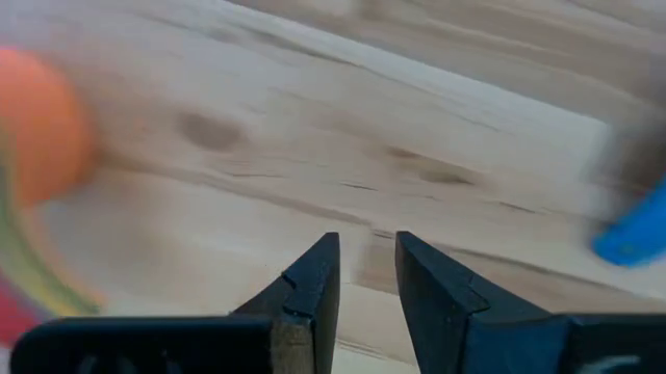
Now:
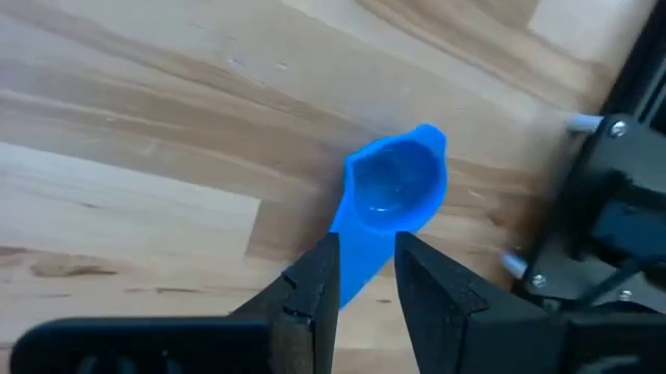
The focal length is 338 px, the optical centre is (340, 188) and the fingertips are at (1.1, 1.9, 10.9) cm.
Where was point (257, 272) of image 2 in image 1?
[590, 200]
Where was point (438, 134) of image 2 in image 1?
out of view
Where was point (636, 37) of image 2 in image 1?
out of view
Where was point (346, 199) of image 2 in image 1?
out of view
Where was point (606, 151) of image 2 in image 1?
out of view
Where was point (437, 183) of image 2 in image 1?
out of view
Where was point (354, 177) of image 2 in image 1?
out of view
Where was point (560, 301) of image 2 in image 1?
out of view
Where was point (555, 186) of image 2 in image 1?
out of view
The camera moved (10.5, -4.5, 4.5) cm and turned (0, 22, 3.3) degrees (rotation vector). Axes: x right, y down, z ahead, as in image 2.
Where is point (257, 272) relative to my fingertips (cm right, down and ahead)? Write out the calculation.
Match in image 1: (590, 200)
Lens distortion: small
With the camera's turn undone = (590, 200) rotated by (0, -22, -3.3) degrees = (428, 189)
Parallax in x = 428 − 257 = 171 px
Pixels from centre = 428 − 340 = 88 px
Depth = (focal length × move right − pixels from centre × move ahead) / parallax = (338 × 10.5 − 88 × 4.5) / 171 = (3549 − 396) / 171 = 3153 / 171 = 18.4 cm
Right of the camera = (x − centre x) × depth / focal length = (257 − 340) × 18.4 / 338 = -4.5 cm
Down from the camera = (y − centre y) × depth / focal length = (272 − 188) × 18.4 / 338 = 4.6 cm
From the fingertips = (right, down, depth) − fingertips = (-4.5, 4.6, 18.4) − (1.1, 1.9, 10.9) = (-5.6, 2.7, 7.5) cm
Between the fingers? no
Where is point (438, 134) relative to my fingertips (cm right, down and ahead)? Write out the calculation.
Match in image 1: out of view, so can't triangulate
Depth ≈ 16.5 cm
Right of the camera = (x − centre x) × depth / focal length = (438 − 340) × 16.5 / 338 = 4.8 cm
Down from the camera = (y − centre y) × depth / focal length = (134 − 188) × 16.5 / 338 = -2.6 cm
From the fingertips = (right, down, depth) − fingertips = (4.8, -2.6, 16.5) − (1.1, 1.9, 10.9) = (3.7, -4.5, 5.6) cm
Between the fingers? no
